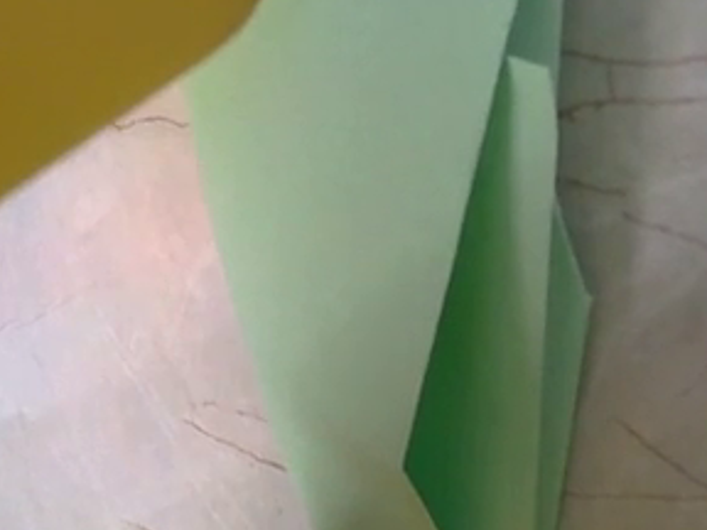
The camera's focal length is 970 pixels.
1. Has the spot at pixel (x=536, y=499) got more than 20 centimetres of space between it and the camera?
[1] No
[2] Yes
1
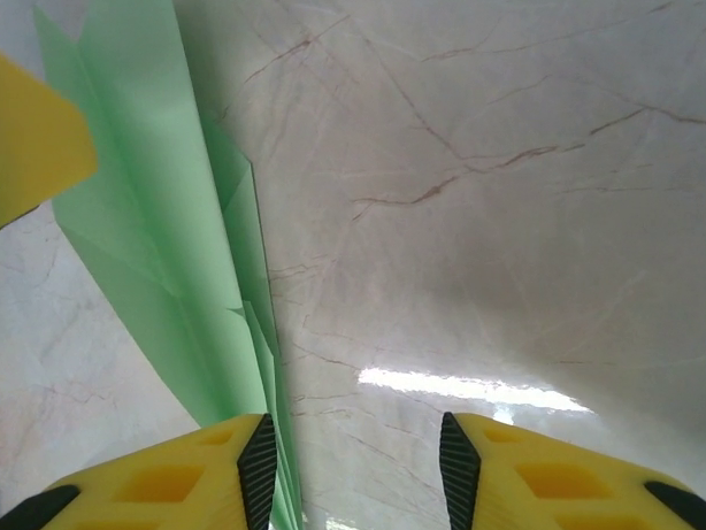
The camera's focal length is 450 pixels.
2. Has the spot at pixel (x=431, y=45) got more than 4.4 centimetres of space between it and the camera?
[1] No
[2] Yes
2
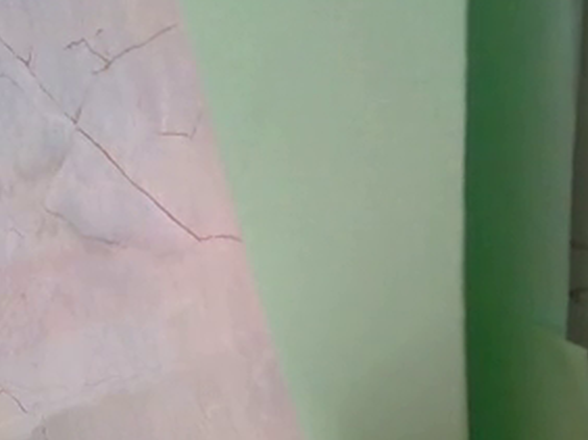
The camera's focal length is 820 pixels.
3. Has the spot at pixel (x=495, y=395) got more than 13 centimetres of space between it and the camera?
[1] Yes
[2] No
2
